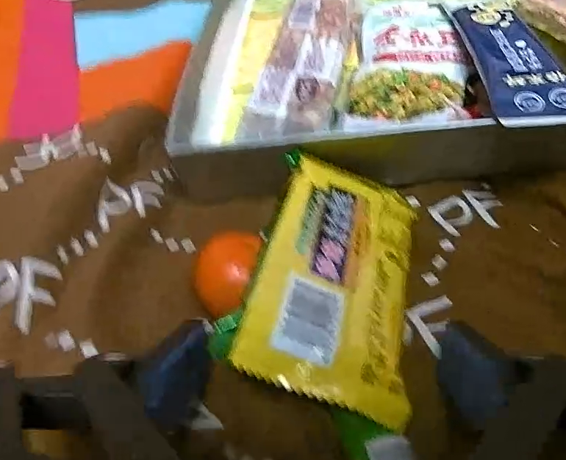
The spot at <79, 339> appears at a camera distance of 162 mm.
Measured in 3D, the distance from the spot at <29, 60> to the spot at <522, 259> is 299 mm.
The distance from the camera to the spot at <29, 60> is 306 mm.
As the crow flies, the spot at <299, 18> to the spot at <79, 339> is 206 mm.
